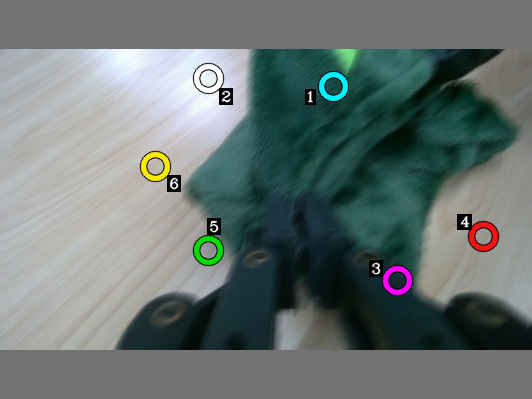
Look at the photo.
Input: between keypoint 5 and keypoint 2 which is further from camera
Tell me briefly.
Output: Farther: keypoint 2
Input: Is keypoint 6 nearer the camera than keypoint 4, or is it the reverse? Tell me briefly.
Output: Keypoint 4 is the nearer one.
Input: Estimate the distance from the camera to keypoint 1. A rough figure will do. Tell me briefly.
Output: Roughly 104 mm from the viewpoint.
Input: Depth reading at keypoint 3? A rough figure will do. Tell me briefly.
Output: Its depth is about 62 mm.
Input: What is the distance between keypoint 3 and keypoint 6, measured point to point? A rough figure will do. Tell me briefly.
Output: It's about 177 mm.
